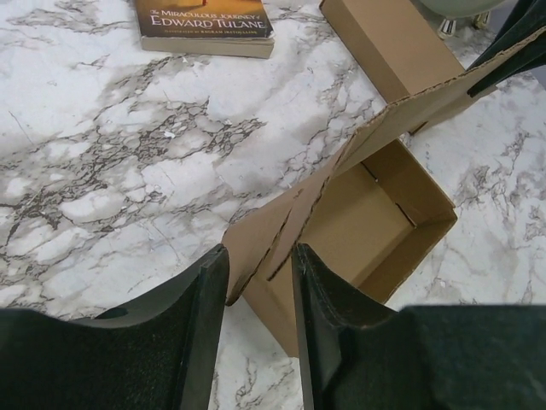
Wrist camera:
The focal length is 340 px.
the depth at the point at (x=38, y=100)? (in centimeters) 24.9 cm
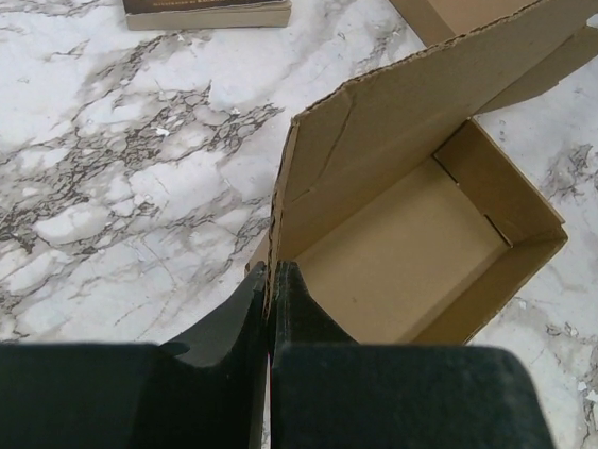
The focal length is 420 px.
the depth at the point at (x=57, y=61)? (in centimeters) 28.1 cm
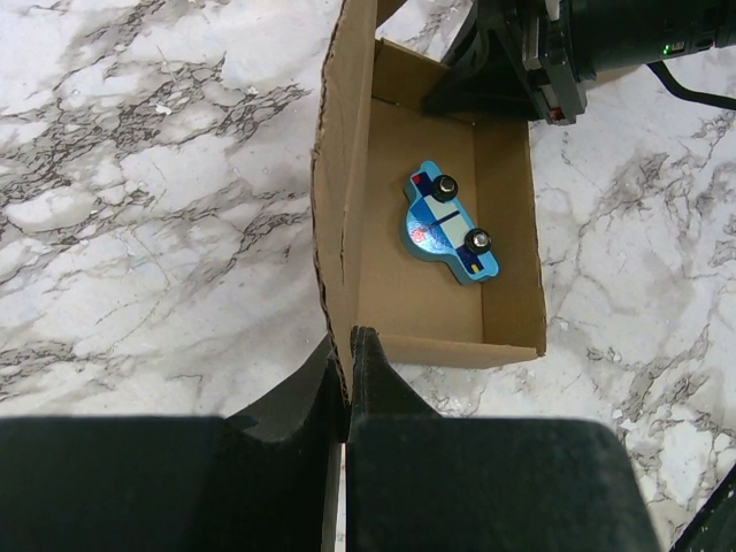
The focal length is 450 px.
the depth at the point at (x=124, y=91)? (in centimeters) 26.2 cm
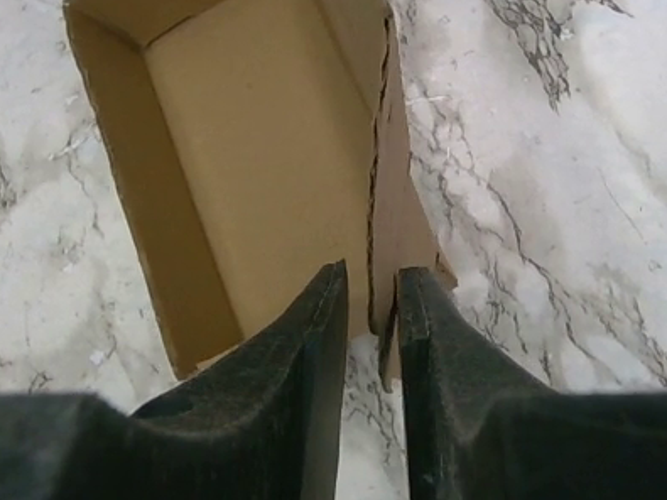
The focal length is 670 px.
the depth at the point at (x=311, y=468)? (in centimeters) 8.5 cm
